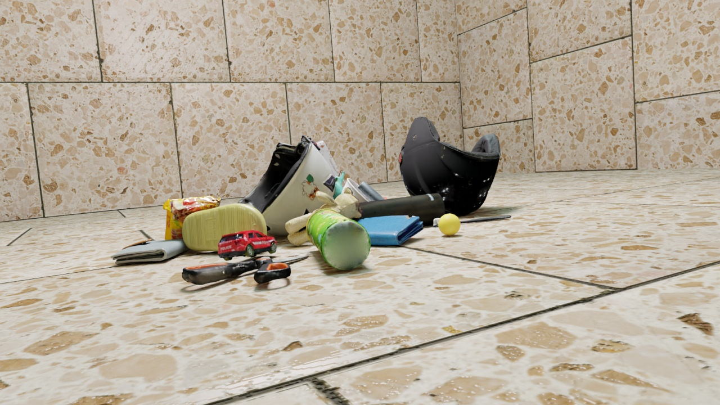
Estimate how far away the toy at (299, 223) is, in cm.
99.2
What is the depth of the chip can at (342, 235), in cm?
80.5
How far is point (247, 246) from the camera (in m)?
0.818
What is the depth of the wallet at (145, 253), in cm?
96.5
